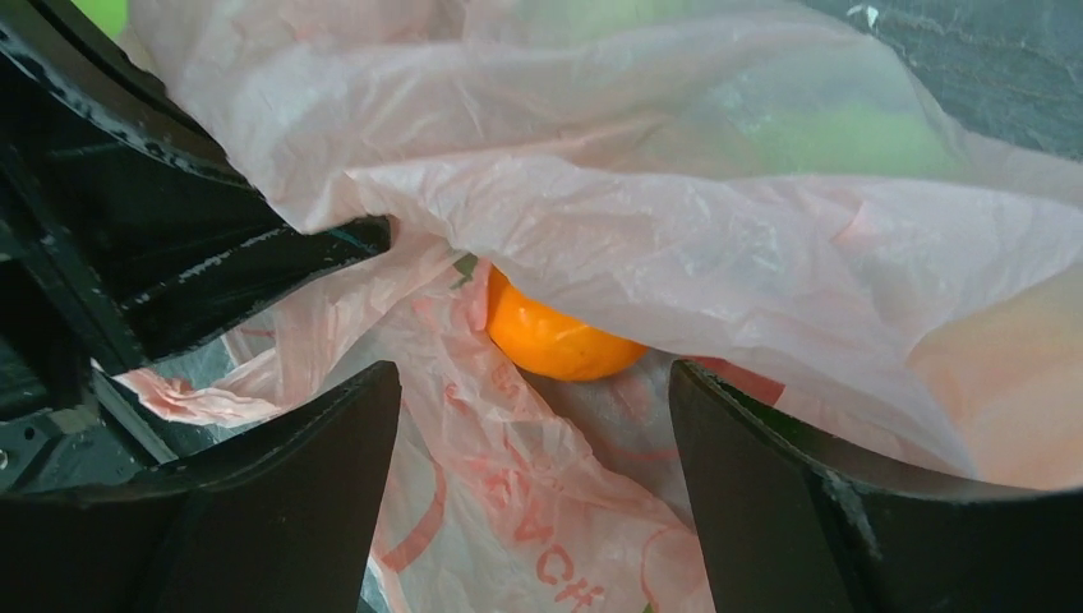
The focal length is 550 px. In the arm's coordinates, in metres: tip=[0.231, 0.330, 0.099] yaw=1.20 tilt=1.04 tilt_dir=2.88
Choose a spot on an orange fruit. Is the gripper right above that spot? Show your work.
Orange fruit: pixel (562, 350)
Going straight down, the gripper lands at: (561, 376)
Gap right in the image ≈ 0.001 m
Gap up in the image ≈ 0.009 m
Image right, in the arm's axes = (cos(yaw), sin(yaw)) = (cos(1.20), sin(1.20)) = (0.362, 0.932)
Image up, in the arm's axes = (-sin(yaw), cos(yaw)) = (-0.932, 0.362)
Move = gap right × image right + gap up × image up = 0.001 × (0.362, 0.932) + 0.009 × (-0.932, 0.362) = (-0.008, 0.004) m
New position = tip + move = (0.231, 0.330) + (-0.008, 0.004) = (0.223, 0.334) m
Length of the move = √((-0.008)² + 0.004²) = 0.009 m
Lined up (within 0.02 m)? 0.009 < 0.02, so yes
